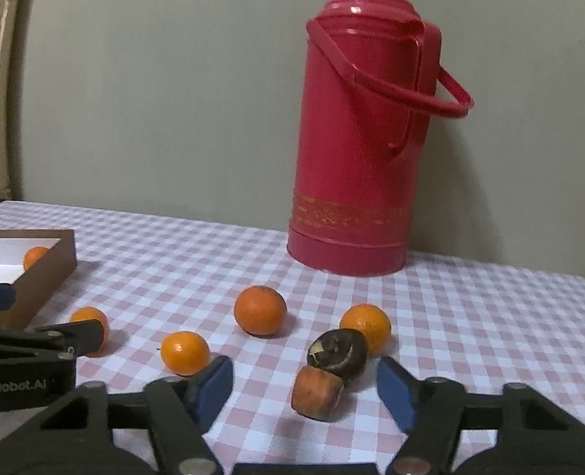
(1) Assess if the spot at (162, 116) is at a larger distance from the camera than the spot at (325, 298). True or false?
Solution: true
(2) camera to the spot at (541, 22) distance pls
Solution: 38.6 cm
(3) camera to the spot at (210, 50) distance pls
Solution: 52.1 cm
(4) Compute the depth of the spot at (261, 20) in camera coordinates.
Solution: 49.1 cm
